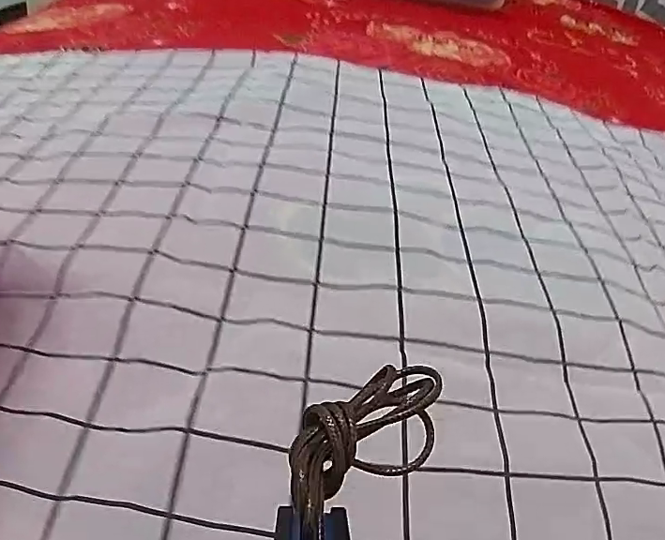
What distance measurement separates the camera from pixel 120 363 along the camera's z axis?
25.6 cm

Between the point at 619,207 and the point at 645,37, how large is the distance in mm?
1232

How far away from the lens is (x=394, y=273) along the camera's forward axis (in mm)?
339

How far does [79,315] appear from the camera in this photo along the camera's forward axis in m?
0.28

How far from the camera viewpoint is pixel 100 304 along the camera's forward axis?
28.5 cm

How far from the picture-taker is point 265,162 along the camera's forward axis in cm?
42.1

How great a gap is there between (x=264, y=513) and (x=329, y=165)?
0.925 feet

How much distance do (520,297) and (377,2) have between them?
83.2cm

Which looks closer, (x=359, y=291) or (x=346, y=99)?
(x=359, y=291)

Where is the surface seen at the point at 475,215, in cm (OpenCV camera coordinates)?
(10.2, -4.2, 40.8)

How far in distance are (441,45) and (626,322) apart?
1.947 ft

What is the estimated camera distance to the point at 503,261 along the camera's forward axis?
36.7cm

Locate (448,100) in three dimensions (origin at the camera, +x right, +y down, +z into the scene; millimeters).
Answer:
(122, -183, 588)

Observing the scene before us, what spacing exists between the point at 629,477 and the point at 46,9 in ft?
3.48

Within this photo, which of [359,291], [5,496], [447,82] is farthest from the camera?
[447,82]

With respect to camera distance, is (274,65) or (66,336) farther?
(274,65)

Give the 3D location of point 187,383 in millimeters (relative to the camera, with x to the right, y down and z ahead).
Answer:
(-66, 51, 253)

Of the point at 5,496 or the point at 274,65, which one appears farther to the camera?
the point at 274,65

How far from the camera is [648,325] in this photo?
34.1cm

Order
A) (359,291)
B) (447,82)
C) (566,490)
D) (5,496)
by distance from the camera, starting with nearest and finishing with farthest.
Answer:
(5,496)
(566,490)
(359,291)
(447,82)

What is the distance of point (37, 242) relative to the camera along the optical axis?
1.045 ft

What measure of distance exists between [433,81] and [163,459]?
55.9 cm

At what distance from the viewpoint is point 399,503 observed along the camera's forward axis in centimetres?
22.3
